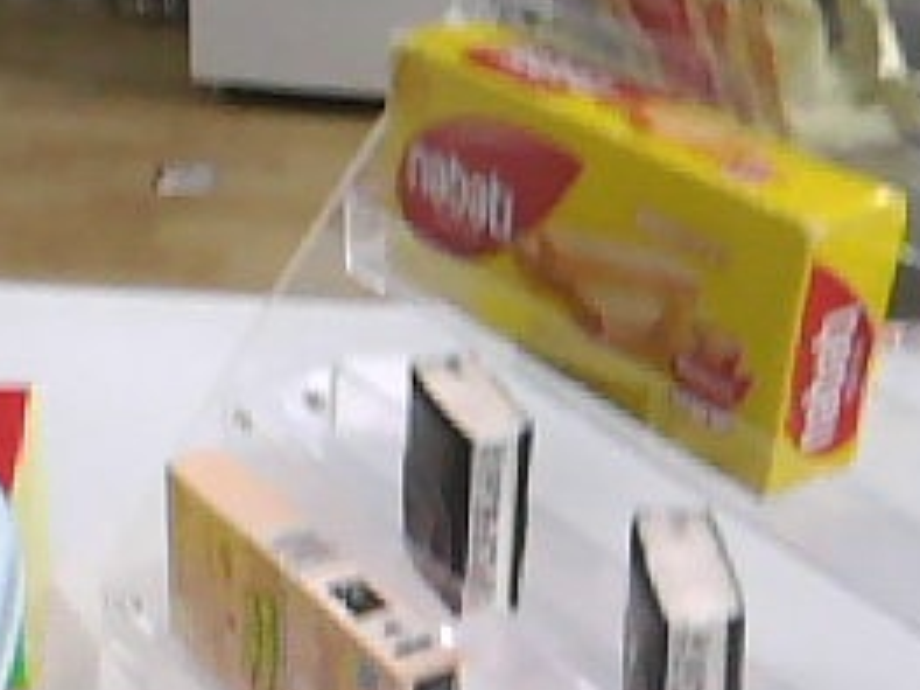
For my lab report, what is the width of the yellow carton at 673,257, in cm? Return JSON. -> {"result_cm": 8.9}
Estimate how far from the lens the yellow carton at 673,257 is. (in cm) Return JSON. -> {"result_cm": 49.8}
